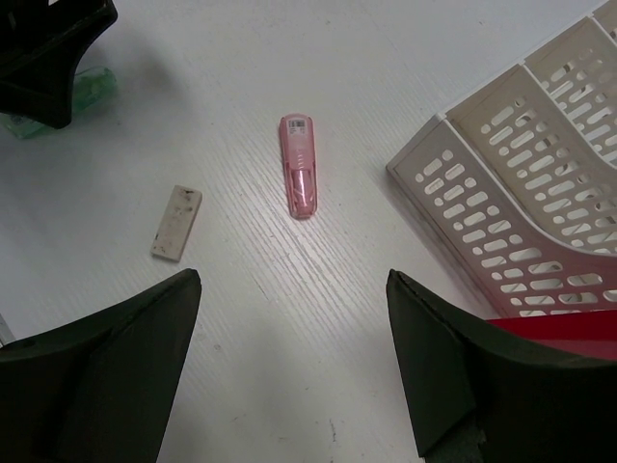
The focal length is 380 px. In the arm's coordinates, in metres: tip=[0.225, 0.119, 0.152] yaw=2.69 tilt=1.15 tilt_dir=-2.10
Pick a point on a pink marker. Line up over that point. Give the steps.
Pink marker: pixel (296, 125)
Where the gripper would land: (268, 305)
Error right in the image ≈ 0.016 m
Error up in the image ≈ 0.141 m
Image right, in the arm's axes = (cos(yaw), sin(yaw)) = (cos(2.69), sin(2.69)) = (-0.900, 0.436)
Image up, in the arm's axes = (-sin(yaw), cos(yaw)) = (-0.436, -0.900)
Move = error right × image right + error up × image up = 0.016 × (-0.900, 0.436) + 0.141 × (-0.436, -0.900) = (-0.076, -0.120) m
Target = tip + move = (0.225, 0.119) + (-0.076, -0.120) = (0.149, -0.001) m
Length of the move = √((-0.076)² + (-0.120)²) = 0.142 m
Lined up to begin with (within 0.02 m)? 0.142 ≥ 0.02, so no
